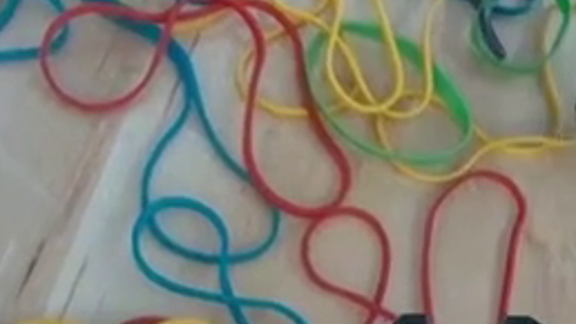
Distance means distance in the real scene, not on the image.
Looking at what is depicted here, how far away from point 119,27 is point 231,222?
0.247 ft

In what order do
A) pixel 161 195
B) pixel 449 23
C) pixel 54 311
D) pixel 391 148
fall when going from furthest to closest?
1. pixel 449 23
2. pixel 391 148
3. pixel 161 195
4. pixel 54 311

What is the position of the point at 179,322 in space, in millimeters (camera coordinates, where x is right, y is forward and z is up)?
(-29, 205, -44)

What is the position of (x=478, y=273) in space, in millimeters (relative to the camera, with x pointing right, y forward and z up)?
(65, 241, -38)

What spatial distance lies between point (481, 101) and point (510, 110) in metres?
0.012

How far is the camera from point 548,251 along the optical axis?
249 millimetres

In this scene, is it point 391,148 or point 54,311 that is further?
point 391,148

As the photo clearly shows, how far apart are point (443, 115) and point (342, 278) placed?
7.5 cm

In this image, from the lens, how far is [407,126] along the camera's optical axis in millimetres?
260

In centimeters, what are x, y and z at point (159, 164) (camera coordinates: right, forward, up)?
(-3.9, 23.8, -0.1)

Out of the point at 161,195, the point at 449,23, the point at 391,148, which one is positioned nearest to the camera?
the point at 161,195

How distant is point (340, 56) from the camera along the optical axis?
10.50 inches

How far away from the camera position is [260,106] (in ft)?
0.829

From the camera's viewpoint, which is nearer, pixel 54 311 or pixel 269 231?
pixel 54 311

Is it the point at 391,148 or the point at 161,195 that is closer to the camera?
the point at 161,195

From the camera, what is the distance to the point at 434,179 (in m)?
0.251

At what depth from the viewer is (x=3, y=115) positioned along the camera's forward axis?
0.236 m

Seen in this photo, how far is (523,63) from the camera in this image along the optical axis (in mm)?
283

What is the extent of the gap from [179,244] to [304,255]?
0.125 feet

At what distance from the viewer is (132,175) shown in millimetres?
235

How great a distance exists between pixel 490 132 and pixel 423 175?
3.5cm

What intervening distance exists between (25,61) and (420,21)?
5.42 inches

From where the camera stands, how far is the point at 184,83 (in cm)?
25.0
